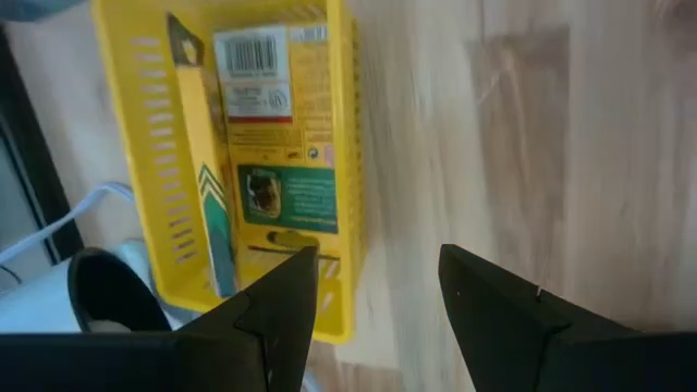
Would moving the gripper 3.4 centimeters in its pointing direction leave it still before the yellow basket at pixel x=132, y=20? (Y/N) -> Y
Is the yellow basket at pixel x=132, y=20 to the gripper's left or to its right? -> I'm going with left.
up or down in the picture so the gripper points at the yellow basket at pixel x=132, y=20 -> Needs to go up.
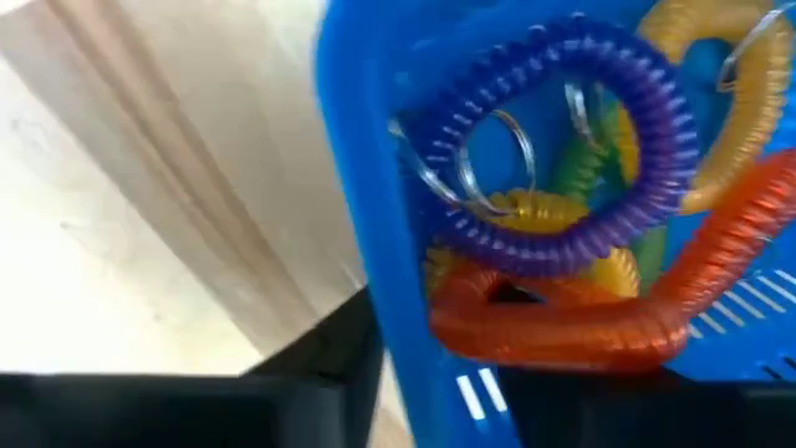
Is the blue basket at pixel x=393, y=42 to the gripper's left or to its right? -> I'm going with left.
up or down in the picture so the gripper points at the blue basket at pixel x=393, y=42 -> Needs to go up.
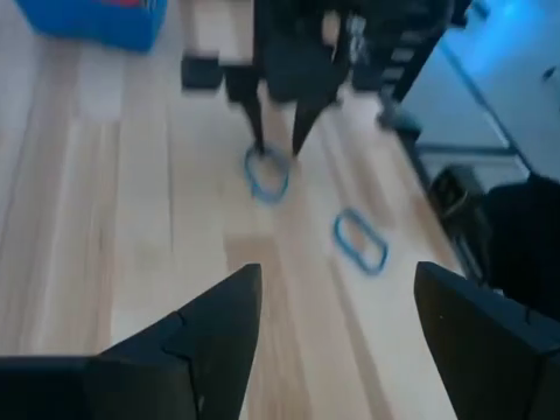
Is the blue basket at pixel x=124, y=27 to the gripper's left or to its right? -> I'm going with left.
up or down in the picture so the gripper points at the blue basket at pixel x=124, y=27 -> Needs to go up.
